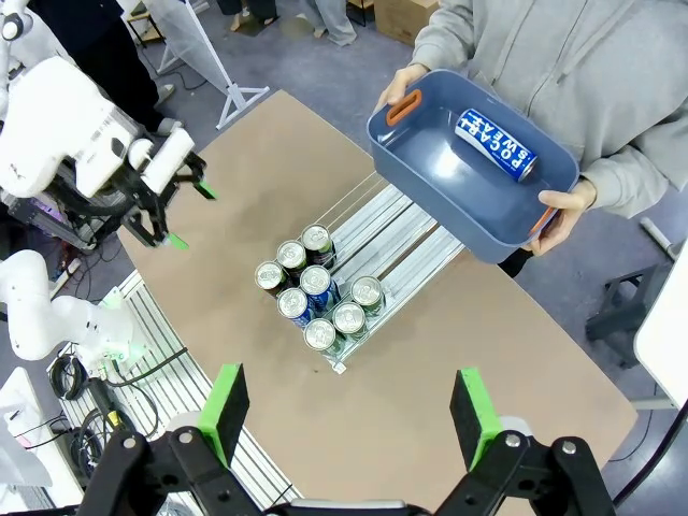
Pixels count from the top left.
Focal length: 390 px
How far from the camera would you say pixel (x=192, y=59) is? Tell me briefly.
Roughly 80.4 inches.
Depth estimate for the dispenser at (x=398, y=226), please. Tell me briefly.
Its depth is about 31.5 inches.
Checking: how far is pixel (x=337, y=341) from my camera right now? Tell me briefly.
26.0 inches, roughly.
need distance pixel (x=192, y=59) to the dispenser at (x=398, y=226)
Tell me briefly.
79.8 inches
